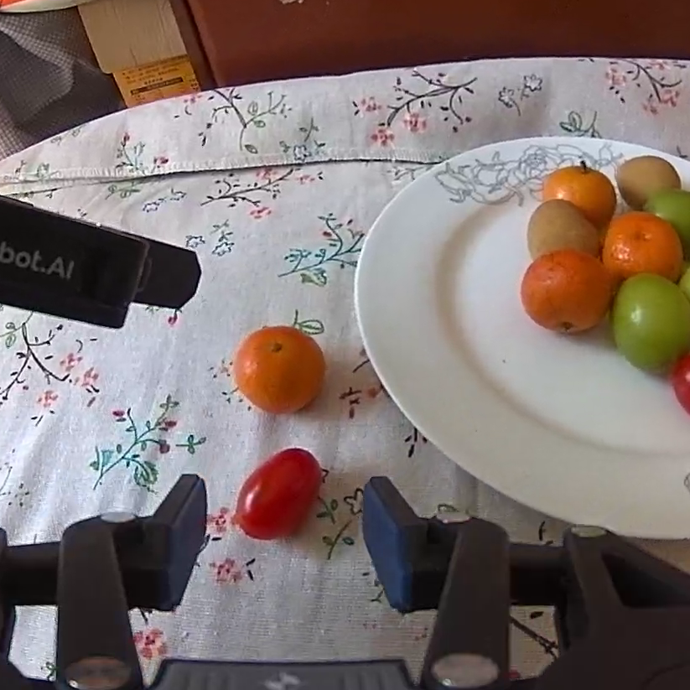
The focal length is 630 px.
1. For a two-finger grasp, how wide is the cherry tomato?
0.022 m
2. How much distance lies between the plate at column 458, row 367 and the cherry tomato at column 279, row 493, point to point?
0.072 m
3. Which lies at the greater depth: the plate or the floral cloth?
The floral cloth
